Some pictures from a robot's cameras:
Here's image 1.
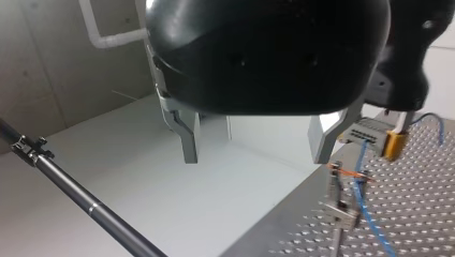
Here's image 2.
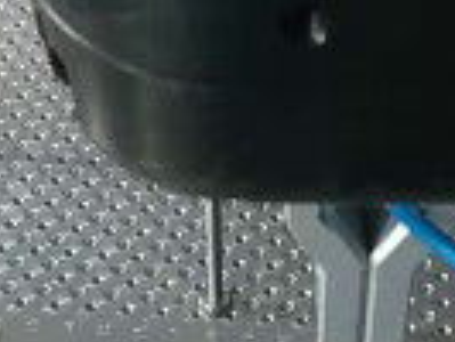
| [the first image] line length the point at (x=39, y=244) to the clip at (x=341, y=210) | 1.43m. |
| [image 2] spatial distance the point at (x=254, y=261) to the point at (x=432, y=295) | 0.11m. |
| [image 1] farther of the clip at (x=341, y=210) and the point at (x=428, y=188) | The point at (x=428, y=188). |
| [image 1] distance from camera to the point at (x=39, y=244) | 1.35m. |
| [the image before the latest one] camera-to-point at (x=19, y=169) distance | 1.89m. |
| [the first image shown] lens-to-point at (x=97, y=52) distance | 2.50m. |
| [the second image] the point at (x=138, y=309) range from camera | 0.59m. |
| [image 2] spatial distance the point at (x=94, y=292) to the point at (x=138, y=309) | 0.03m. |
